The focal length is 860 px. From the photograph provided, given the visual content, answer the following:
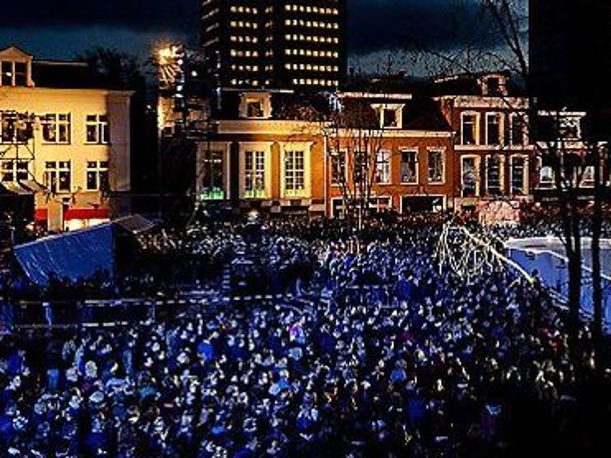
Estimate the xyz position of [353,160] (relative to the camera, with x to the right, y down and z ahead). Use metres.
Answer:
(2.97, -4.22, 52.36)

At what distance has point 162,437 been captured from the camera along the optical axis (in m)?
10.6

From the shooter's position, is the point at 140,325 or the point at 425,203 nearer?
the point at 140,325

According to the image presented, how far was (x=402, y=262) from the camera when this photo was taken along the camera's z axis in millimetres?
25067

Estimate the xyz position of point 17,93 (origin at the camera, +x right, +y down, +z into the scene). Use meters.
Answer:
(-15.44, -7.50, 48.15)

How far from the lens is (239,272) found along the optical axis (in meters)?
24.6

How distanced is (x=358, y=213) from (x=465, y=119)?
45.5 ft

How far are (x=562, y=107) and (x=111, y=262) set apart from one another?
56.8 ft

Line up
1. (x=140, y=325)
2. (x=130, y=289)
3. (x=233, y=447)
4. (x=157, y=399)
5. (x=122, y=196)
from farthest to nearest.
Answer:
(x=122, y=196)
(x=130, y=289)
(x=140, y=325)
(x=157, y=399)
(x=233, y=447)

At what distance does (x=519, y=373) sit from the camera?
12508 millimetres

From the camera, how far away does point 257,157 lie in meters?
52.0

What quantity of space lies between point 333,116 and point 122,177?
12412mm

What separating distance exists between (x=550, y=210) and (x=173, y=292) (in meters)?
31.7

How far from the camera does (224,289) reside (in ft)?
73.7

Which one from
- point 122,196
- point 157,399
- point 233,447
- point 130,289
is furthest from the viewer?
point 122,196

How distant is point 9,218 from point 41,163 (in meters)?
17.8

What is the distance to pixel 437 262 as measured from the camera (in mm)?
25402

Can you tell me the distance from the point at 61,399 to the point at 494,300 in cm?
944

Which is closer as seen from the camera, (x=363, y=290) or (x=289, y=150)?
(x=363, y=290)

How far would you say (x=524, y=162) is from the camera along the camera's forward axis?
56829 millimetres

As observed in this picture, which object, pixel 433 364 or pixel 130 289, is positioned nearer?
pixel 433 364

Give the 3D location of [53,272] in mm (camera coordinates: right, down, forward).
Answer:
(-6660, 1073, 24337)

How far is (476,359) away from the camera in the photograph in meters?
13.7
